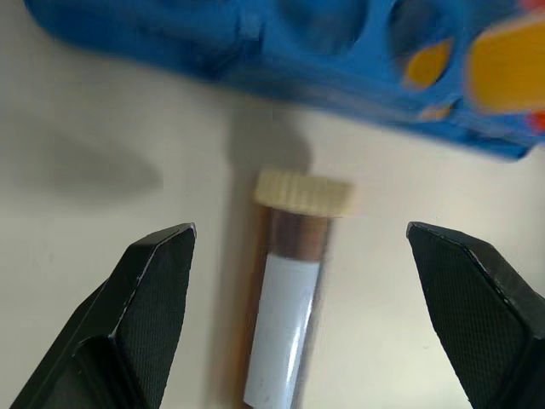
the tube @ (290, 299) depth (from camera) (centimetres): 12.1
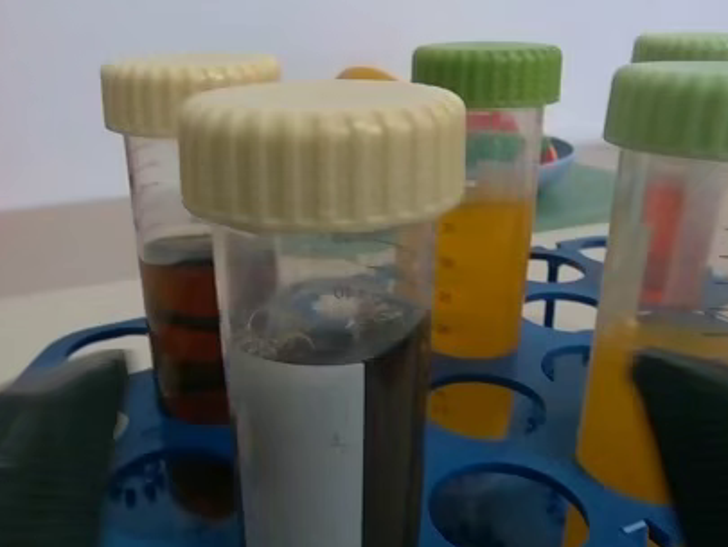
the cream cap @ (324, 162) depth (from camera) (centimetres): 8.1
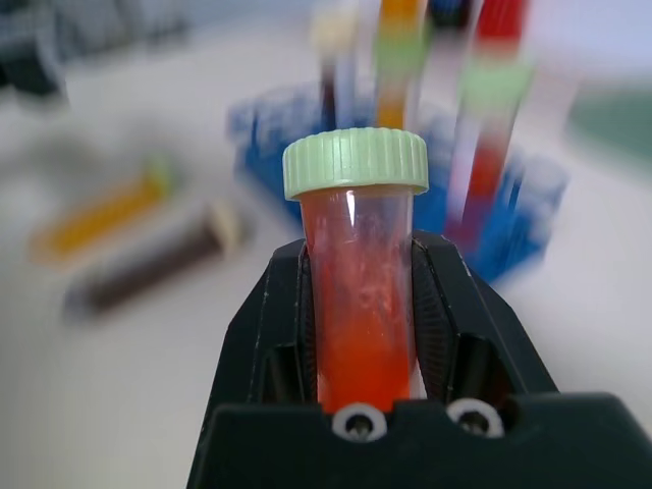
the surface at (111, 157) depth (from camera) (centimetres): 38.7
